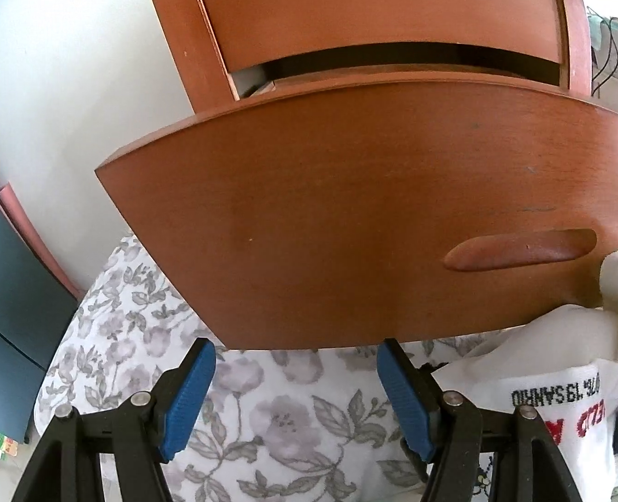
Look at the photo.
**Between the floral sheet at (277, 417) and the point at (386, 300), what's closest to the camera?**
point at (386, 300)

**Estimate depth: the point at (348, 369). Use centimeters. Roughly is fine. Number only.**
27

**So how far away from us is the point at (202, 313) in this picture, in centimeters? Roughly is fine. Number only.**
14

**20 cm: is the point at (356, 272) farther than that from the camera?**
No

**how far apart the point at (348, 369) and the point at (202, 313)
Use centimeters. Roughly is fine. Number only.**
19

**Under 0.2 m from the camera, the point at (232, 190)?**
Yes

